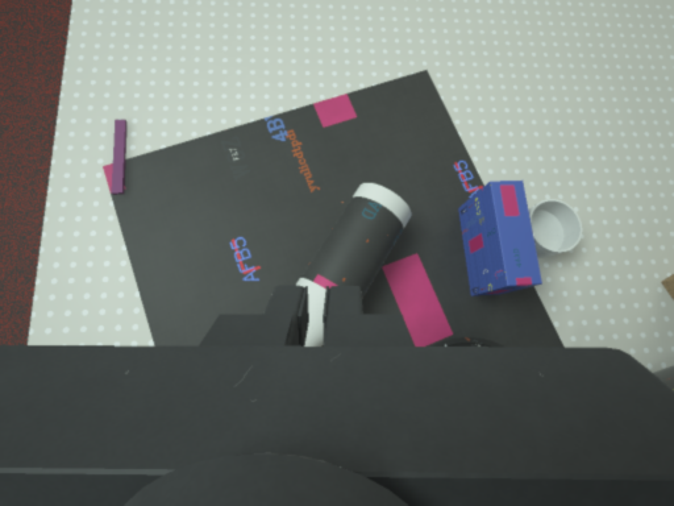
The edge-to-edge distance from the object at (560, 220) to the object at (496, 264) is 2.3 centimetres.
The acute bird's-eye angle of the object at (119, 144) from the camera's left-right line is 85 deg.
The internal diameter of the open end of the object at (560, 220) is 4.8 centimetres.
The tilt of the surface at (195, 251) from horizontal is 0 deg.
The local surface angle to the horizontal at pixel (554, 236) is 0 deg.
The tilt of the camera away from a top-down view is 14 deg.
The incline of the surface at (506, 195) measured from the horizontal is 0 deg.
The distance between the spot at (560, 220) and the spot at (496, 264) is 12.1 centimetres.
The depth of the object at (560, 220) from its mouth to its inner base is 2.3 centimetres.
